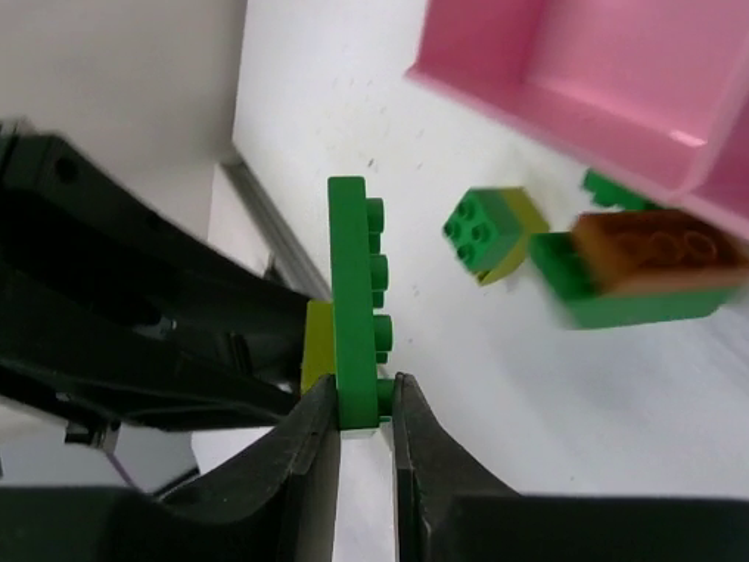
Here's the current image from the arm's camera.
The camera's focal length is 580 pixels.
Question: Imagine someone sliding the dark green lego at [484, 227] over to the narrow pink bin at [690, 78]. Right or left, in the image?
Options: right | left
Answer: right

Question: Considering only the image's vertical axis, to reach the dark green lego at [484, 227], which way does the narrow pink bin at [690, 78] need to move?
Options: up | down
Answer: down

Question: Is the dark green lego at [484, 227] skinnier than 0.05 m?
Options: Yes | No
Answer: Yes

